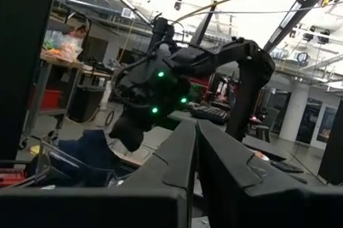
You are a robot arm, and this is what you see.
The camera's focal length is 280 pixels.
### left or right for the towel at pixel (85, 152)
left

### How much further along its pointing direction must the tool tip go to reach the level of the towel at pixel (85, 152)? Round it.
0.33 meters

